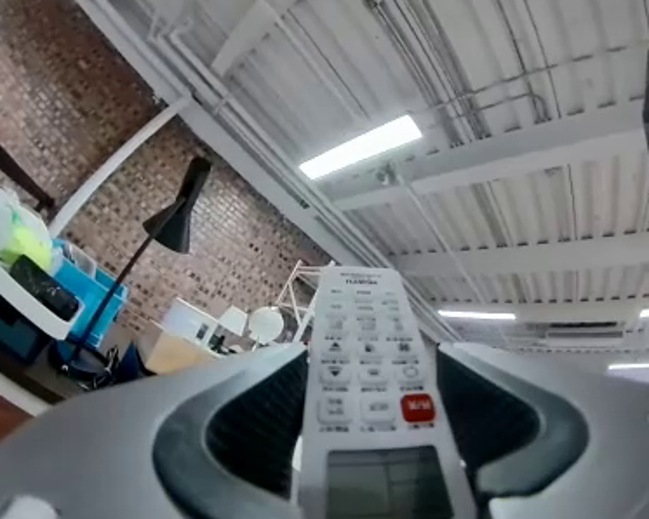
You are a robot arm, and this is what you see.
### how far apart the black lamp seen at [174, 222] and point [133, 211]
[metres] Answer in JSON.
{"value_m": 2.06}

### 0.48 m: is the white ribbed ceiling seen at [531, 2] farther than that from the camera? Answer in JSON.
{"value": true}

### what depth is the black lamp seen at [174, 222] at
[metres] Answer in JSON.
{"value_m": 0.59}

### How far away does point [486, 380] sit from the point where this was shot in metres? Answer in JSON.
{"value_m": 0.08}

